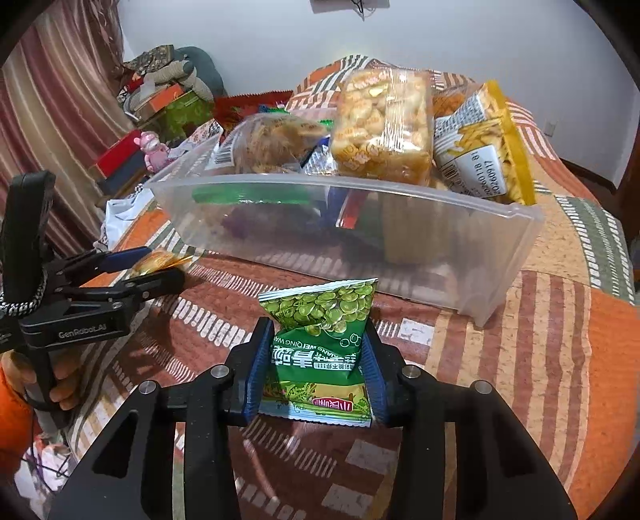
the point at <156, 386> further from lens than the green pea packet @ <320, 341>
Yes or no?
no
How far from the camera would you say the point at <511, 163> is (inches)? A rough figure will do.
approx. 3 inches
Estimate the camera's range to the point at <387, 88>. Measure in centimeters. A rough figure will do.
approx. 10 centimeters
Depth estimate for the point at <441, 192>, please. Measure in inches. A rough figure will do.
approx. 3 inches
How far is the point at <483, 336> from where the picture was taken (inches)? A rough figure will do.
approx. 4 inches
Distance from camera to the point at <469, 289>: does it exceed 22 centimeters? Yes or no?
no
